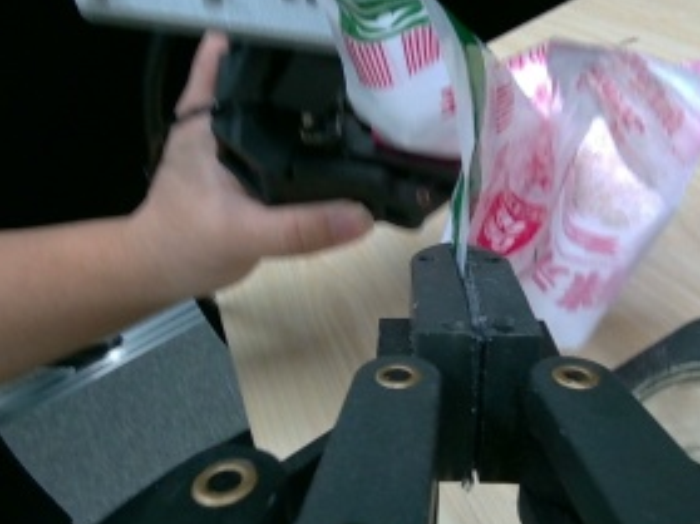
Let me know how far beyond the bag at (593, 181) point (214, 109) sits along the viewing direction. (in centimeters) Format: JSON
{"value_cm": 2.9}
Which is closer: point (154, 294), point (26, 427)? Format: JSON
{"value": "point (154, 294)"}
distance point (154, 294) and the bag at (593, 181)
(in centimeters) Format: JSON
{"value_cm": 20.4}
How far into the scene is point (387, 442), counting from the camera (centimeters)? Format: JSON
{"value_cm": 6.0}
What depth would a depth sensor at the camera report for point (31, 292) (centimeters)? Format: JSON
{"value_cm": 27.9}
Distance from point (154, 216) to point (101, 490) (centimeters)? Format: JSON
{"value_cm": 112.2}
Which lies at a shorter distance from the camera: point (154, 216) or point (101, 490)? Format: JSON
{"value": "point (154, 216)"}
